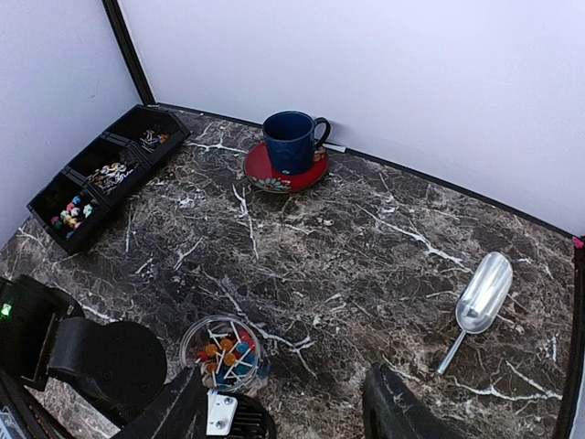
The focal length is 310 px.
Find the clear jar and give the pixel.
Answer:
[187,341]

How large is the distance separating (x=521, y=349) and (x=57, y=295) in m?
0.543

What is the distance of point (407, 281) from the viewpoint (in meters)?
0.422

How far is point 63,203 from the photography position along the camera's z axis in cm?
58.8

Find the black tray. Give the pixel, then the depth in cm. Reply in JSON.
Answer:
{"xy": [123, 196], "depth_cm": 56.0}

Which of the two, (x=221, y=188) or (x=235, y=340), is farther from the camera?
(x=221, y=188)

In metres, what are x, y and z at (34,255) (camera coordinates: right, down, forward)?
(-0.538, 0.076, 0.525)

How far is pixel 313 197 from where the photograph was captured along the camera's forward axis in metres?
0.537

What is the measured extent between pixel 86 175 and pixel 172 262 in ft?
1.150

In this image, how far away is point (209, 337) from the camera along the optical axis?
1.264ft

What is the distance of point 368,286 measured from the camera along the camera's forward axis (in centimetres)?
42.5

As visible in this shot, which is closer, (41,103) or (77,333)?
(77,333)

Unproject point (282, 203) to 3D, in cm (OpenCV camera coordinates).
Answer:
(-0.1, -2.8, 53.5)

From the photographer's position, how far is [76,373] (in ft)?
0.455

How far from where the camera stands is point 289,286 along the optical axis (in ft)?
1.440

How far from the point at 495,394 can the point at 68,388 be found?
2.010 ft

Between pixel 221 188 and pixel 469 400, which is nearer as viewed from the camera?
pixel 469 400

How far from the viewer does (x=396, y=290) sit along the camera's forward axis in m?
0.416

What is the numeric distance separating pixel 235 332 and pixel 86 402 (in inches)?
10.34
